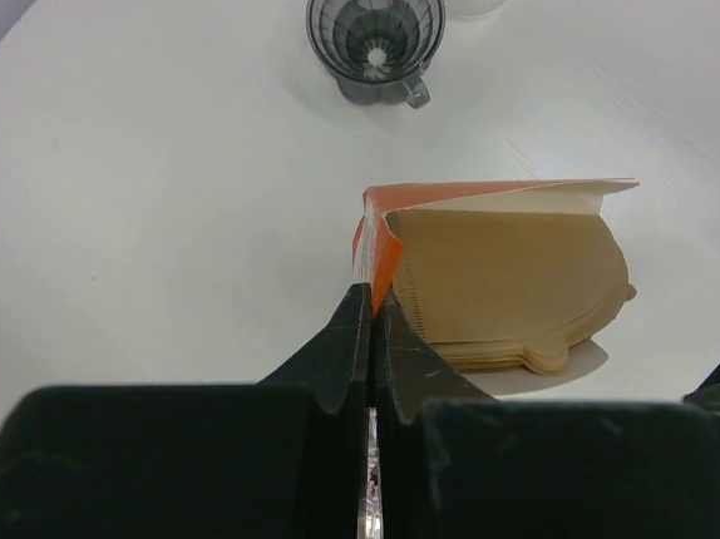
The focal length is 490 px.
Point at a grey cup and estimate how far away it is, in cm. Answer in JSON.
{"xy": [375, 9], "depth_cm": 41.4}
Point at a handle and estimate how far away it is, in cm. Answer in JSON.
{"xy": [417, 93], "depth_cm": 38.1}
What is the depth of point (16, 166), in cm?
45.6
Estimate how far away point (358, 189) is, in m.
0.448
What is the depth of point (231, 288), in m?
0.450
